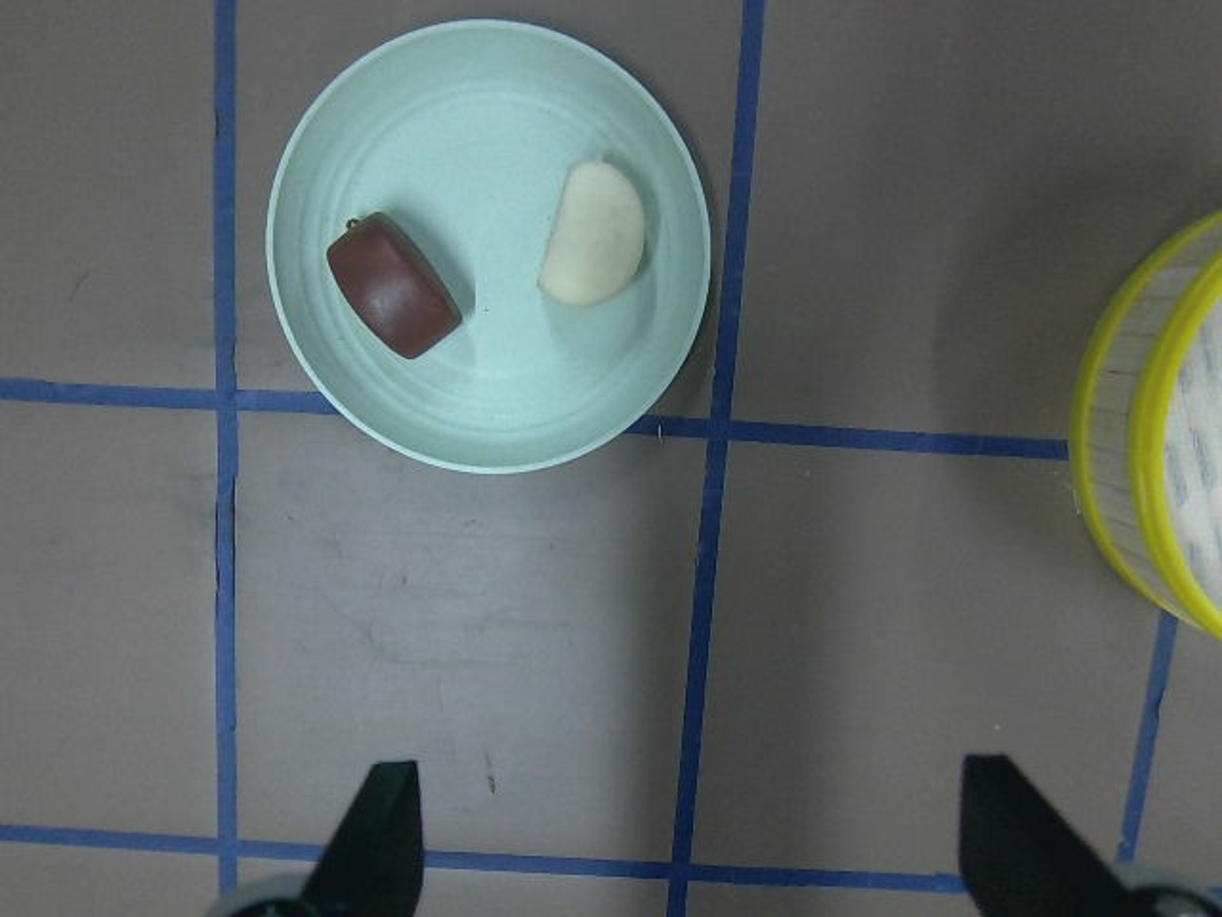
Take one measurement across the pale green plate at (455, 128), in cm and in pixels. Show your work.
True span ~ 20.0 cm
Edge pixels: (266, 246), (709, 246)
Apparent span = 709 - 266 = 443 px
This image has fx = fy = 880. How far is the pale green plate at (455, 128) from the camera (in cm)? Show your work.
Depth = focal length * true span / apparent span = 880 * 20.0 / 443 = 39.7 cm
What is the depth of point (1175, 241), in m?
0.420
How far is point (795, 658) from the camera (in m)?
0.459
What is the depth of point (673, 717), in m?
0.464
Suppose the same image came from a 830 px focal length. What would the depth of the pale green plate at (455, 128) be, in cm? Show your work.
Depth = focal length * true span / apparent span = 830 * 20.0 / 443 = 37.5 cm
